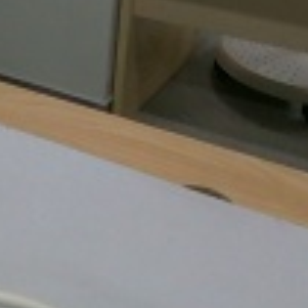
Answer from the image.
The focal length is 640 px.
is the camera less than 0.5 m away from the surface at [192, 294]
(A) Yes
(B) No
A
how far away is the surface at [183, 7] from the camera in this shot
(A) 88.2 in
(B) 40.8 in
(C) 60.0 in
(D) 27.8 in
C
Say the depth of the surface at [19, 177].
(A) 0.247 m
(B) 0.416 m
B
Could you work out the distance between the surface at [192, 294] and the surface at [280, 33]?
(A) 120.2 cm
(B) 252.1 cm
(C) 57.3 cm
A
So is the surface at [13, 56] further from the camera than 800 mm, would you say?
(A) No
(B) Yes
B
